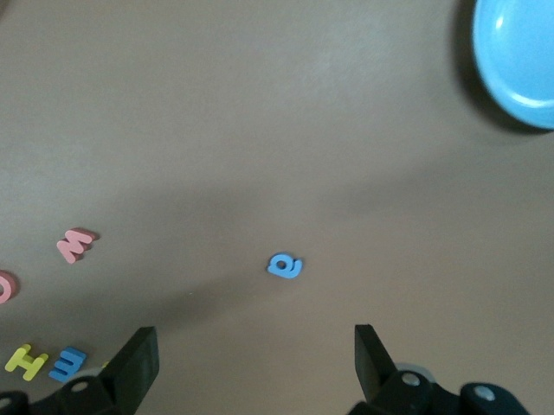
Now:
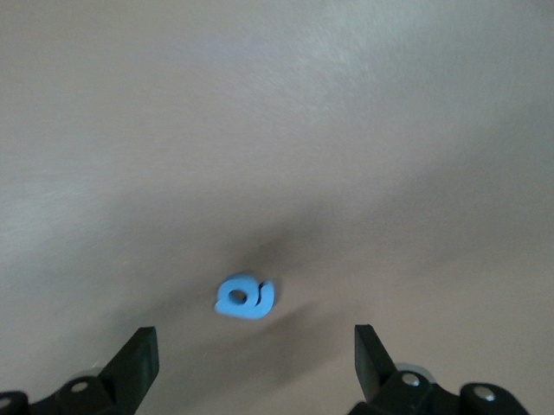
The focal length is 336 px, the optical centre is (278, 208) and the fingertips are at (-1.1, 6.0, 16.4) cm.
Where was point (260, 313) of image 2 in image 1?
[293, 275]
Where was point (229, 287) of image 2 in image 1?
[277, 259]
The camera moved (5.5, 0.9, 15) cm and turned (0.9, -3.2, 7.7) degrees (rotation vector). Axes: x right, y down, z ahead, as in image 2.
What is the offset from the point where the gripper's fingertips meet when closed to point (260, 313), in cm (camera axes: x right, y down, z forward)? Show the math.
Same point in image 1: (293, 275)
Lens distortion: small
With the camera's turn undone = (293, 275) rotated by (-0.9, 3.2, -7.7) degrees = (321, 277)
Parallax in x = 321 - 260 = 61 px
Pixels from centre = 321 - 278 = 43 px
Depth = (focal length * move right - pixels from centre * move ahead) / parallax = (336 * 5.5 - 43 * 15) / 61 = (1848 - 645) / 61 = 1203 / 61 = 19.7 cm
Right of the camera = (x - centre x) * depth / focal length = (260 - 278) * 19.7 / 336 = -1.1 cm
Down from the camera = (y - centre y) * depth / focal length = (313 - 208) * 19.7 / 336 = 6.2 cm
From the fingertips = (right, down, depth) - fingertips = (-1.1, 6.2, 19.7) - (-1.1, 6.0, 16.4) = (0.0, 0.2, 3.3) cm
Between the fingers? no
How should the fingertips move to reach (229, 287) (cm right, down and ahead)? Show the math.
Same point in image 1: (277, 259)
Lens distortion: small
With the camera's turn undone = (277, 259) rotated by (-0.9, 3.2, -7.7) degrees = (303, 263)
Parallax in x = 303 - 229 = 74 px
Pixels from centre = 303 - 278 = 25 px
Depth = (focal length * move right - pixels from centre * move ahead) / parallax = (336 * 5.5 - 25 * 15) / 74 = (1848 - 375) / 74 = 1473 / 74 = 19.9 cm
Right of the camera = (x - centre x) * depth / focal length = (229 - 278) * 19.9 / 336 = -2.9 cm
Down from the camera = (y - centre y) * depth / focal length = (287 - 208) * 19.9 / 336 = 4.7 cm
From the fingertips = (right, down, depth) - fingertips = (-2.9, 4.7, 19.9) - (-1.1, 6.0, 16.4) = (-1.8, -1.3, 3.5) cm
Between the fingers? no
